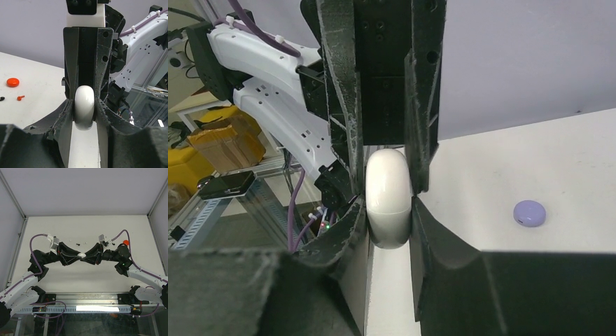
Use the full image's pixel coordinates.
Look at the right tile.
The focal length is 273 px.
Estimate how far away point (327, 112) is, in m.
0.320
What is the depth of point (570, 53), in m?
0.641
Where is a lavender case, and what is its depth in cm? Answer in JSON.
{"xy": [529, 213], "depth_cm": 44.7}
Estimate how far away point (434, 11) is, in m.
0.158
